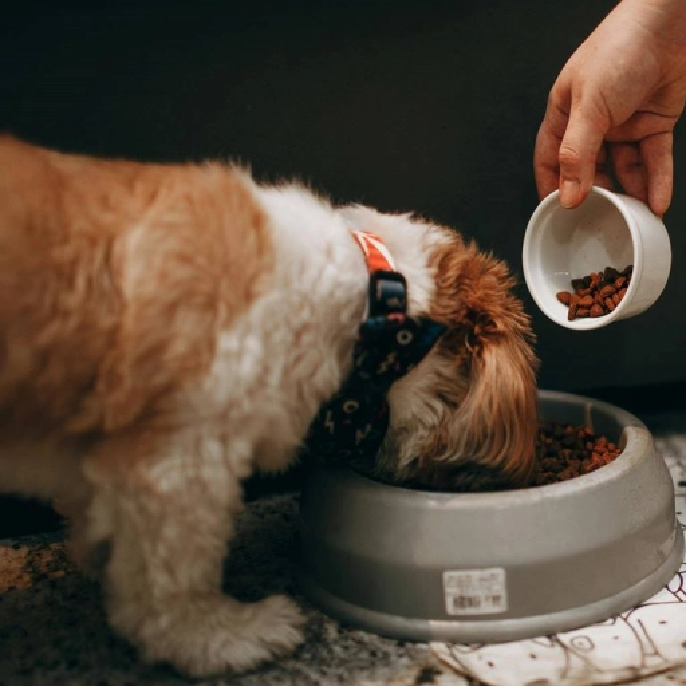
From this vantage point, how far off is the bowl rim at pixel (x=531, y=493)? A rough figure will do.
636 millimeters

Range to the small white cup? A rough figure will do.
743 millimeters

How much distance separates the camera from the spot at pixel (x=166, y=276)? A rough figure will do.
575 millimeters

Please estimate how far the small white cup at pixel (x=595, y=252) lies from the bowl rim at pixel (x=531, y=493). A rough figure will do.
171 millimeters

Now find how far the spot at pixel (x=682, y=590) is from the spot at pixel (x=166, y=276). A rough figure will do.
311 millimeters

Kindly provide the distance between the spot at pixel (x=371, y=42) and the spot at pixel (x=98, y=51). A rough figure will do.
160 millimeters

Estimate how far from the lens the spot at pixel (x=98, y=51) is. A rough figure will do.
731 millimeters

